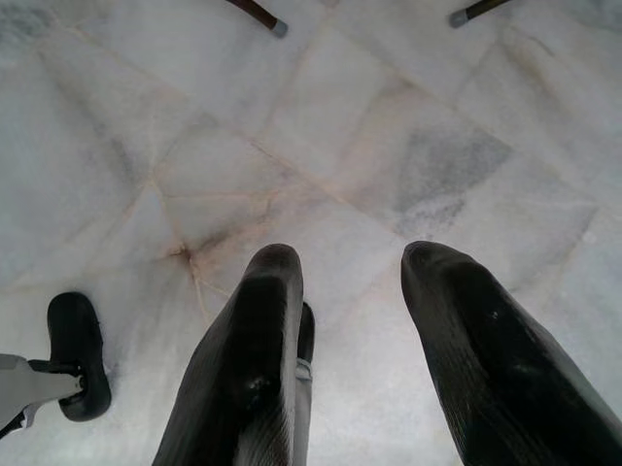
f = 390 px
the depth at pixel x=440, y=110, in millimeters? Tell me briefly.
Approximately 715 mm.
Camera-to-pixel x=455, y=114 range, in millimeters? Tell me briefly.
Approximately 715 mm.
How far apart, point to point, are pixel x=455, y=114 and pixel x=440, y=110, in millimeters? Tell me briefly.
I get 28 mm.
dist pixel x=399, y=388 to pixel x=127, y=347, in millimeters? Tell me briefly.
452 mm or so.
Estimate the distance between the camera and pixel x=127, y=347. Report lengths in millimeters. Tell me briefly.
About 639 mm from the camera.
I want to know how far pixel x=183, y=216 is from the camera. Report lengths in millimeters. Tell me briefly.
That's 669 mm.
Find the distance between pixel x=367, y=405 and the camera. Report lengths in millimeters. Tell me briefly.
Approximately 643 mm.
need distance pixel x=183, y=216 to pixel x=401, y=138
Report lengths in millimeters. Tell me briefly.
I'd say 407 mm.
